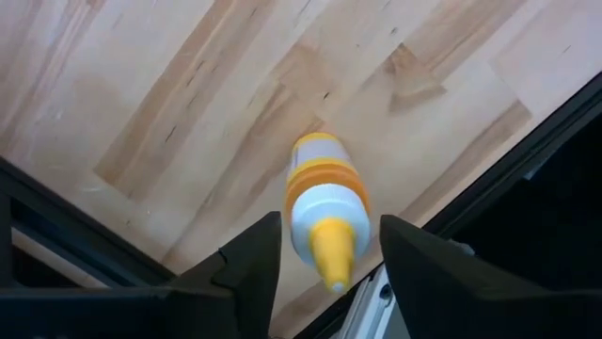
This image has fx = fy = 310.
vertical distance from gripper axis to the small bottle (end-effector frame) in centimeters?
Up: 1.1 cm
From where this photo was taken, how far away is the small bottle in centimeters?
9.9 cm
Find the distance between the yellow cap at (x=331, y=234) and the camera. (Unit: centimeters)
9.3 cm
